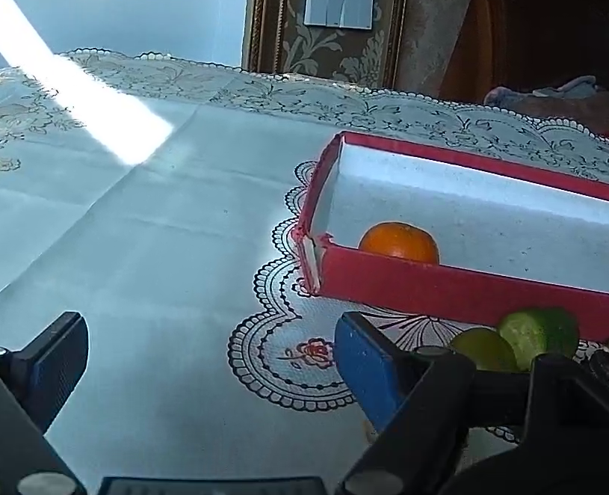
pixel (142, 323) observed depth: 0.24 m
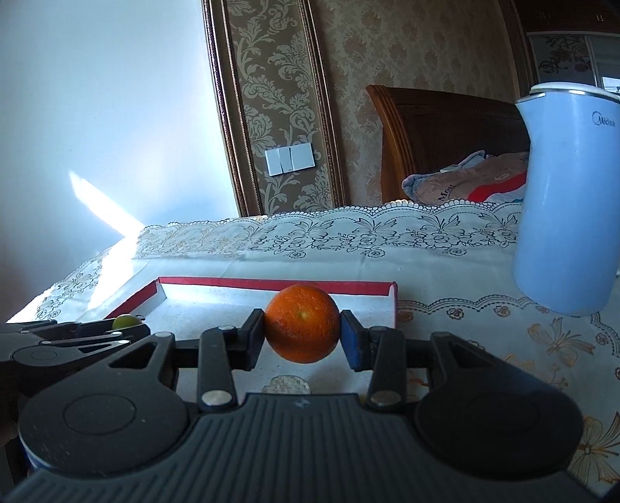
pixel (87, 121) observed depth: 0.70 m
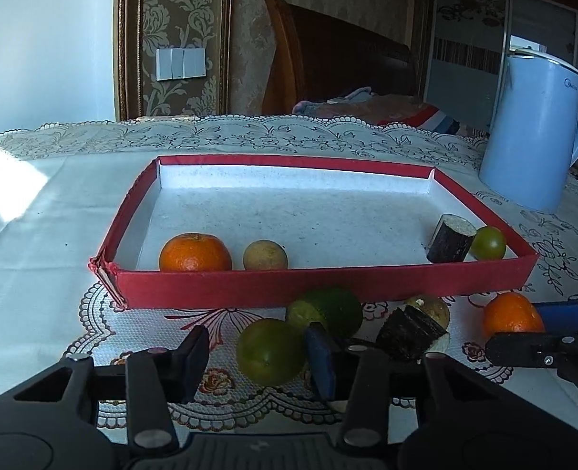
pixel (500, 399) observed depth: 0.07 m
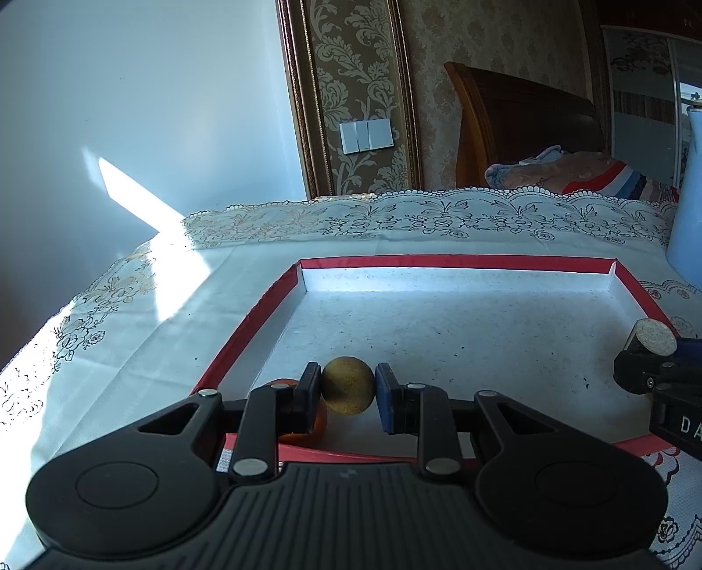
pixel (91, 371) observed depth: 0.25 m
